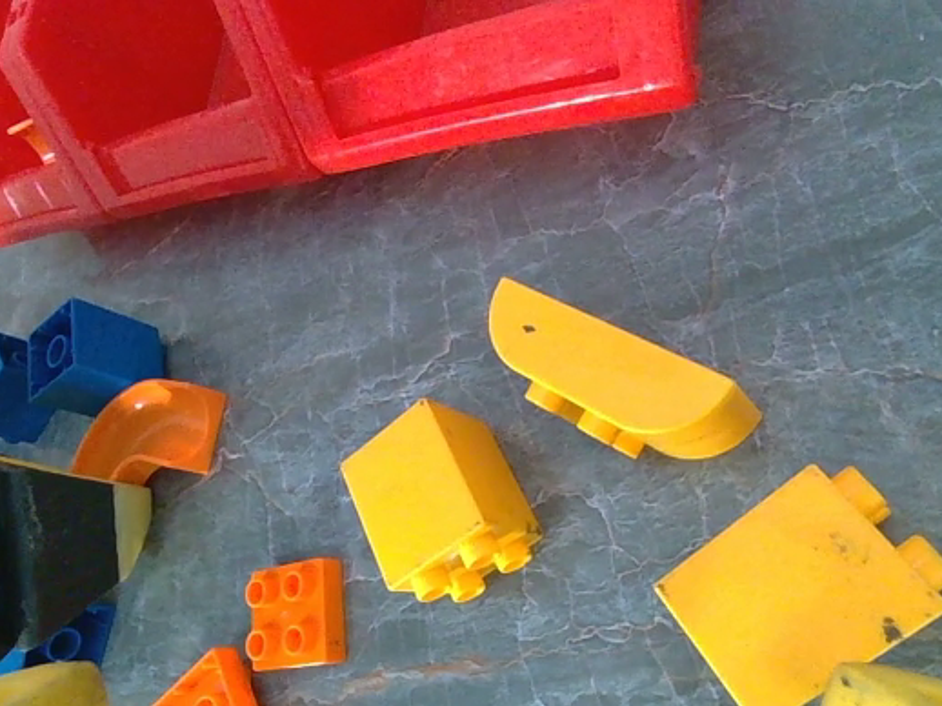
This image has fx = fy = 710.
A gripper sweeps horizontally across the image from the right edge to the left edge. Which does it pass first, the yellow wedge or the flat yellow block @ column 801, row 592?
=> the flat yellow block
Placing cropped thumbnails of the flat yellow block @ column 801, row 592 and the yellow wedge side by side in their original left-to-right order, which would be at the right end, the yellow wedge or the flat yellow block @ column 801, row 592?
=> the flat yellow block
